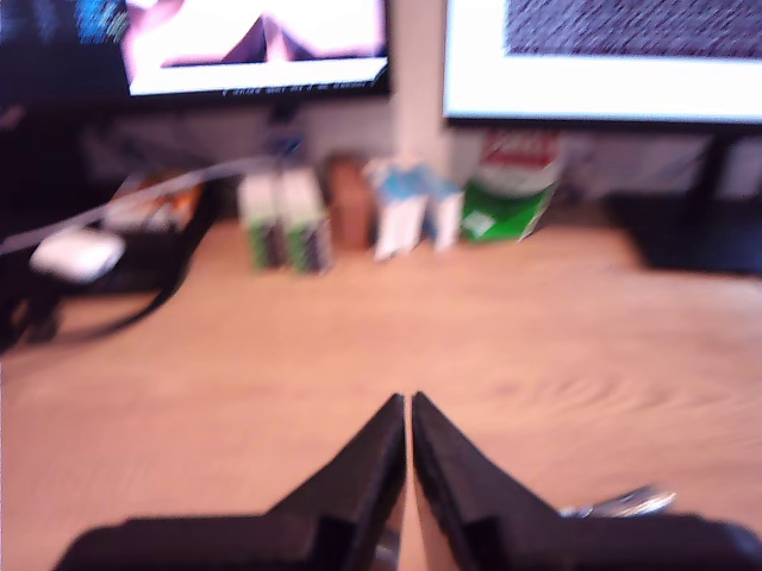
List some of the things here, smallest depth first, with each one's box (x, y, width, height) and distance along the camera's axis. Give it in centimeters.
1. shiny metal object: [560, 485, 116, 32]; 25.3 cm
2. black computer monitor: [0, 0, 389, 111]; 41.0 cm
3. white computer mouse: [30, 228, 95, 56]; 42.0 cm
4. black computer monitor: [443, 0, 319, 274]; 42.5 cm
5. green and white packet: [461, 131, 101, 110]; 54.8 cm

